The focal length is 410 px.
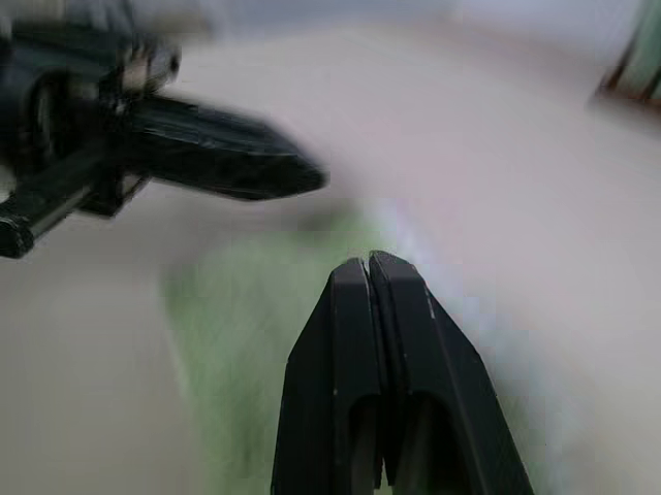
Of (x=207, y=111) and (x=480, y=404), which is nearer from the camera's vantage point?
(x=480, y=404)

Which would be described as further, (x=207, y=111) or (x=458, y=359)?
(x=207, y=111)

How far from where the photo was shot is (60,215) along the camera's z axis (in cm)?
11.7

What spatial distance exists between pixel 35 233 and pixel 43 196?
11mm

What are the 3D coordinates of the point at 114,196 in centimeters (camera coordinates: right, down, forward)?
(-7.5, -1.8, 14.4)

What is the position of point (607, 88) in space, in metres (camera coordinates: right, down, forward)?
(0.286, -0.162, 0.410)

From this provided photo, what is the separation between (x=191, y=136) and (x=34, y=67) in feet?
0.15

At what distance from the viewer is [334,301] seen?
7.3cm

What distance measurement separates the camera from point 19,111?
0.378 feet

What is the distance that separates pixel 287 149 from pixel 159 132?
4.4 cm

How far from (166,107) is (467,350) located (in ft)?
0.43

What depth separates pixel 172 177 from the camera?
0.14 metres

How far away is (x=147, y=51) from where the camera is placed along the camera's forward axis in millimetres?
151

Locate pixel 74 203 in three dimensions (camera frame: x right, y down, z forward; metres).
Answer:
(-0.077, -0.014, 0.125)

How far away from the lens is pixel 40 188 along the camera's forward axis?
0.11 meters

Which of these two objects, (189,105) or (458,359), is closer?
(458,359)

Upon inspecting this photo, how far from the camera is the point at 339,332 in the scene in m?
0.07

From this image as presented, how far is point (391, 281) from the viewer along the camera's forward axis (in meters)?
0.08

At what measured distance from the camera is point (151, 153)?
13.7cm

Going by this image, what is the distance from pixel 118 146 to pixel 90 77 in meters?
0.02
